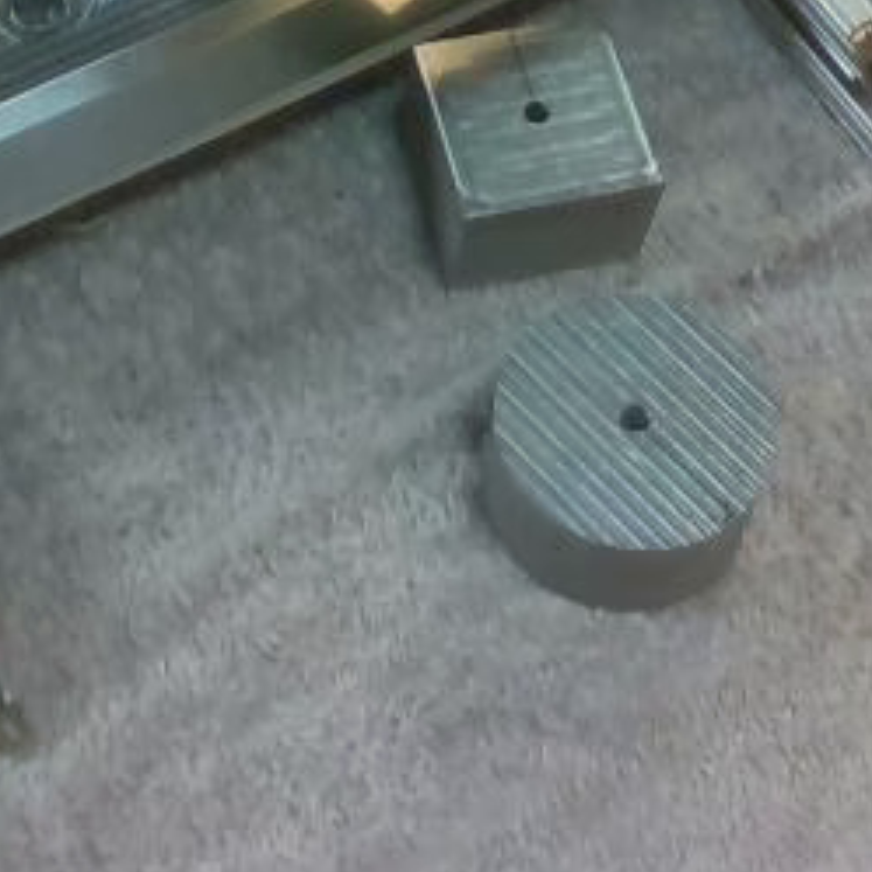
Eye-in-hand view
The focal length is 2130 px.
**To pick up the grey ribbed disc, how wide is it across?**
1.8 in.

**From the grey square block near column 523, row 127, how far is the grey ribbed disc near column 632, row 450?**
2.6 in.

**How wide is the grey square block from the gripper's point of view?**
1.7 in.

